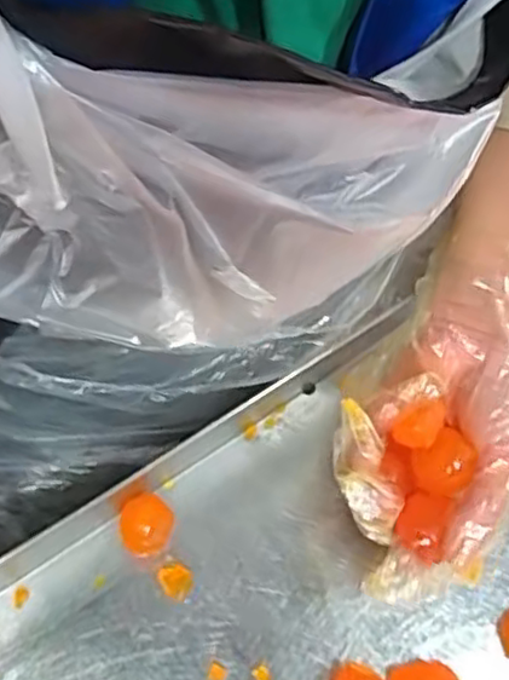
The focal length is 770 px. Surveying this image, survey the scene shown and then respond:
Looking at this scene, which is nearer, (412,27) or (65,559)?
(412,27)

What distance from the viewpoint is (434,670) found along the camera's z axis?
0.378m

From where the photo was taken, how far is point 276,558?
405 millimetres

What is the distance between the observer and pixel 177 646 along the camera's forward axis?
0.382 m

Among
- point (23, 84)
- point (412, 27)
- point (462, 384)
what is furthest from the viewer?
point (462, 384)

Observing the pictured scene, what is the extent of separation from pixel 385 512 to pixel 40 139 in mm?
241

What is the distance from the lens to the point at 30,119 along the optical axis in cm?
16.3

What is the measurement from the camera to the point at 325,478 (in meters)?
0.426

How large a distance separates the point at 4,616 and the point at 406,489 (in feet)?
0.666

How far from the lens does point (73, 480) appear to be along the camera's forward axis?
1.392 feet

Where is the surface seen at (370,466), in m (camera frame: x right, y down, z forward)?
(0.051, 0.055, 0.355)

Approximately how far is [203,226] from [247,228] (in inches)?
0.54

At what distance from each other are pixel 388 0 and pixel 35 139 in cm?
10.1

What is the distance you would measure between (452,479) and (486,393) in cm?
4.2

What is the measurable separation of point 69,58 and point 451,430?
0.263m

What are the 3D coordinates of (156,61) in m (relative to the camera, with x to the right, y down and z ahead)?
(-0.024, -0.067, 0.177)

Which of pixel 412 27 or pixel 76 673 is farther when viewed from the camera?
pixel 76 673

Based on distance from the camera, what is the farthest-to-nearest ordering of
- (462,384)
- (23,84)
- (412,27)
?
(462,384) > (412,27) > (23,84)

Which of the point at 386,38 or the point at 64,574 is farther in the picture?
the point at 64,574

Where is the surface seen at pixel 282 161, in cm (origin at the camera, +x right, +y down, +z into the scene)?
(0.8, -5.4, 22.7)

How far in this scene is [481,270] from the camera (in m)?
0.381

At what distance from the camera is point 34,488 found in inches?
16.71

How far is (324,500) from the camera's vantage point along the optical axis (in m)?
0.421
